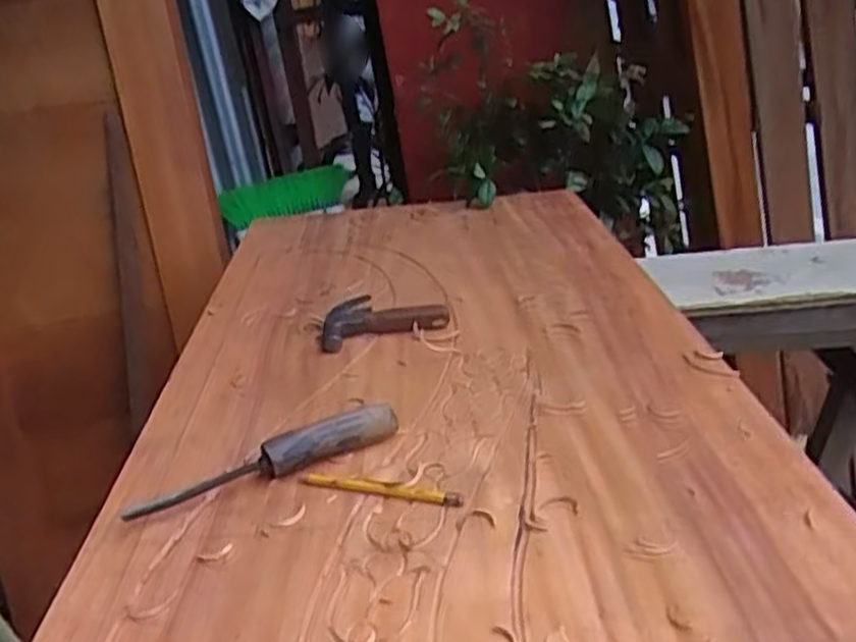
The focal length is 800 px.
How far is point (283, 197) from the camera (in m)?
1.846
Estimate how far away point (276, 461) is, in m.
0.682
